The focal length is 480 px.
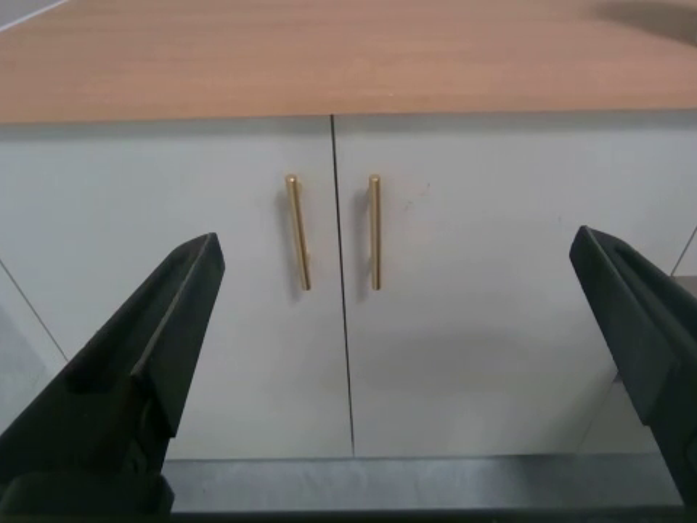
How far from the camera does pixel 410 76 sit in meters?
0.443

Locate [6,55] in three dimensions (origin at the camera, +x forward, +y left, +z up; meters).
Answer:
(0.513, 0.370, 0.222)

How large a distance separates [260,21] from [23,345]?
53.1 cm

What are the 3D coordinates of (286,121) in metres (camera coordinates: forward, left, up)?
(0.421, 0.054, 0.126)

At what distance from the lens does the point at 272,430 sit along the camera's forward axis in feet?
2.625

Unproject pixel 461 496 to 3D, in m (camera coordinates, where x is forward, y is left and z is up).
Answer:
(0.919, -0.227, -0.471)

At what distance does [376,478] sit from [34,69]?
2.884 feet

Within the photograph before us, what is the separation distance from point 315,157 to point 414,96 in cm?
10.8

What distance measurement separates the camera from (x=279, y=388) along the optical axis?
71.1 centimetres

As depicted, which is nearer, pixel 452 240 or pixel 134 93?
pixel 134 93

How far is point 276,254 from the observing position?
52.9 cm

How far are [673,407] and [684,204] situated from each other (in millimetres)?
523

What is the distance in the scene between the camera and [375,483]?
3.093ft

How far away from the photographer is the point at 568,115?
419 mm

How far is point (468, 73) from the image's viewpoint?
45.2cm

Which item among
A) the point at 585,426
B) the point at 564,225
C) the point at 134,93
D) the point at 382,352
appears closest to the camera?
the point at 134,93

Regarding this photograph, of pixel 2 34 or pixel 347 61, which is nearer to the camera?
pixel 347 61

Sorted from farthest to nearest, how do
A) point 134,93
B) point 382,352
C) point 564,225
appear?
point 382,352 > point 564,225 > point 134,93

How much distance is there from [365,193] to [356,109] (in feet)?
0.318

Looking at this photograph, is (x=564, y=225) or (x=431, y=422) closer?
(x=564, y=225)

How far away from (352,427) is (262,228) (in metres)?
0.452

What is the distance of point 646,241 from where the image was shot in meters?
0.528

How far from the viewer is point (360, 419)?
0.782 m
